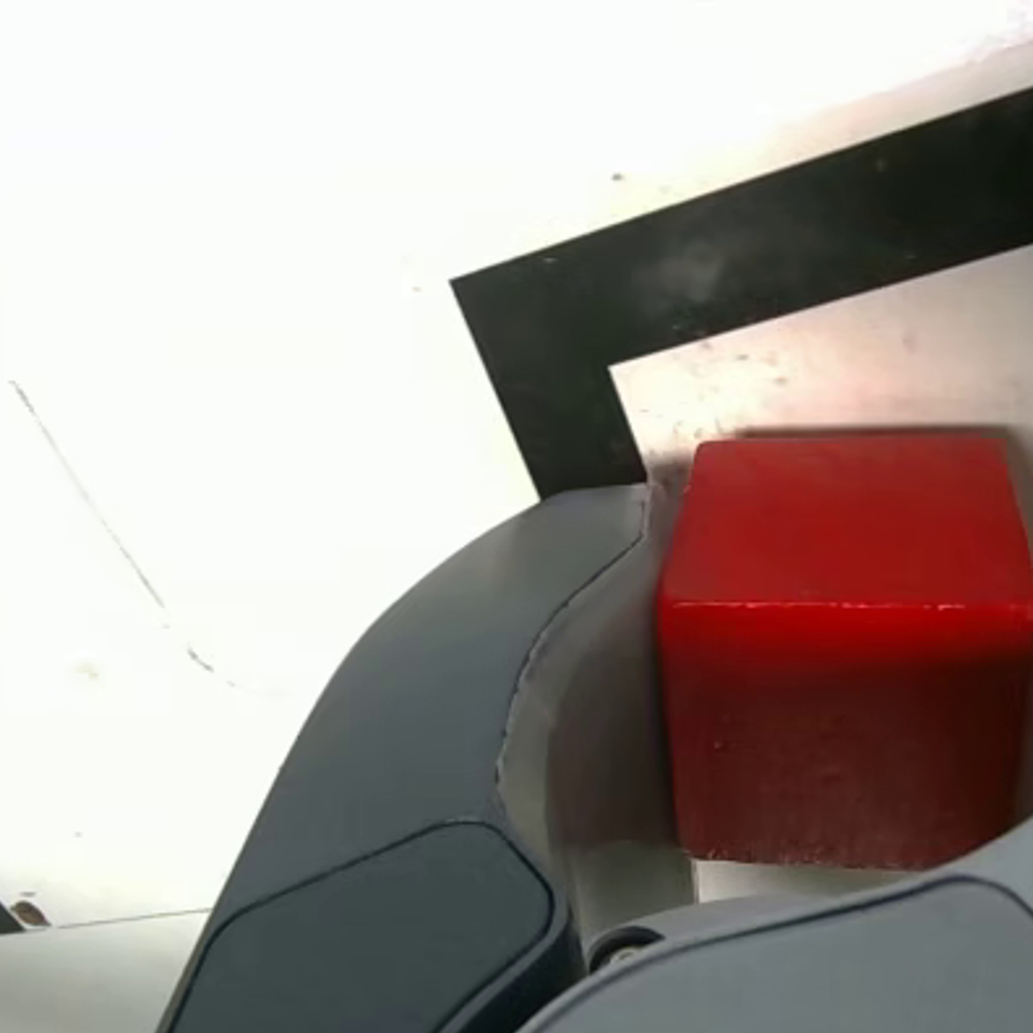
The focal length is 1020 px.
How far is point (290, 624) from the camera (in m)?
0.181
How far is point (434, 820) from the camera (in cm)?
7.7
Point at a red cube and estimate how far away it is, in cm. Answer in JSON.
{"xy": [849, 588], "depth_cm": 10.9}
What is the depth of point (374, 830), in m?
0.076
